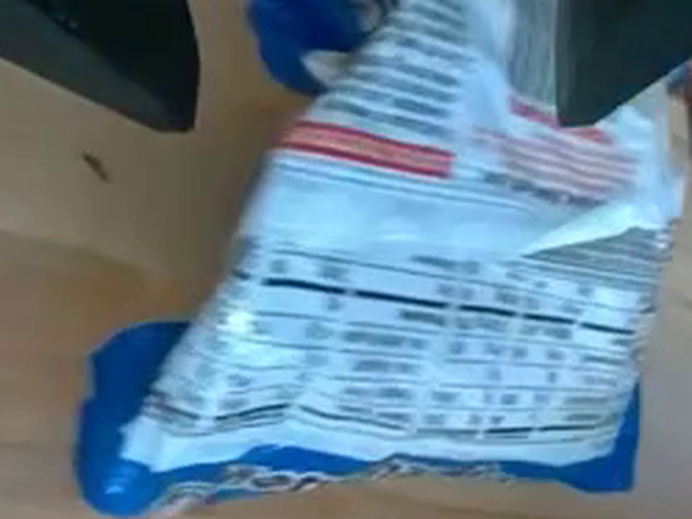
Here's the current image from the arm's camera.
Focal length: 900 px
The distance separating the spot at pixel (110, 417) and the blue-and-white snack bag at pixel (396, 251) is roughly 5 cm.
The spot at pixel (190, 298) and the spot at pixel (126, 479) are 5 cm apart.
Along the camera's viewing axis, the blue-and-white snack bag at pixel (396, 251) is 13 cm out.
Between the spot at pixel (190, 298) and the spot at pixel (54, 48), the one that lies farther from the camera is the spot at pixel (190, 298).
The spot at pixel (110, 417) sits 13 cm from the camera.
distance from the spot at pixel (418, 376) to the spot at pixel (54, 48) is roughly 8 cm
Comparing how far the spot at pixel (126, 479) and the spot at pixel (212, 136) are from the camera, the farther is the spot at pixel (212, 136).
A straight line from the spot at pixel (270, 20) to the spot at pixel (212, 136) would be 4 cm long.
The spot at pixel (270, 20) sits 15 cm from the camera.
